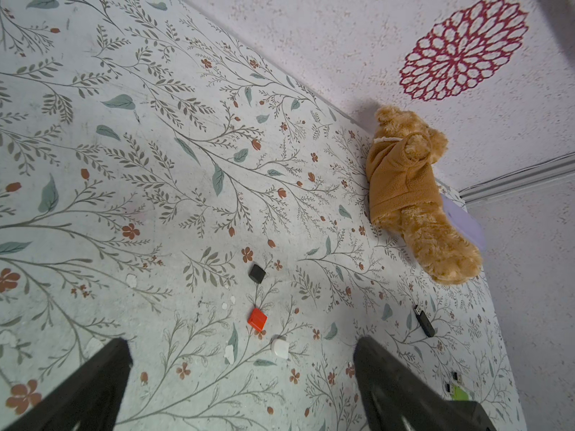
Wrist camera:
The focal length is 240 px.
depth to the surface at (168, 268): 22 cm.
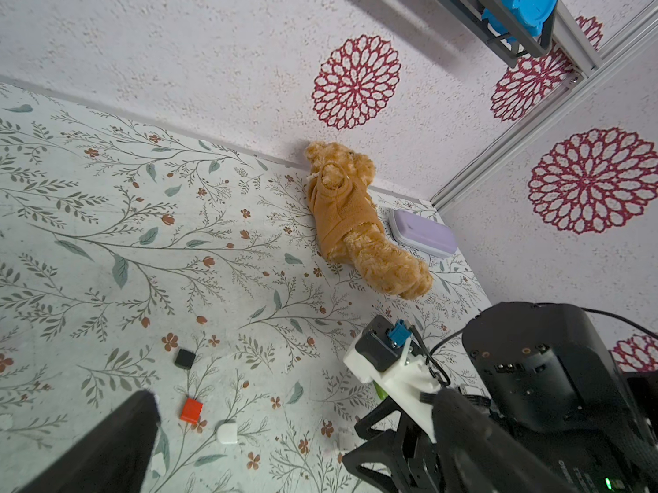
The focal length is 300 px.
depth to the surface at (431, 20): 49 cm.
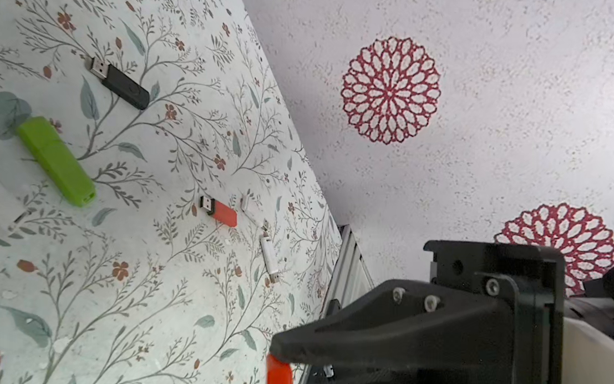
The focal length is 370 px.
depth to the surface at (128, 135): 33 cm.
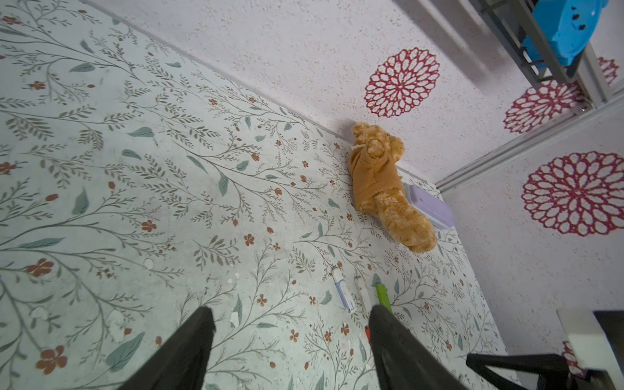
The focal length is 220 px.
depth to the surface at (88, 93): 30 cm.
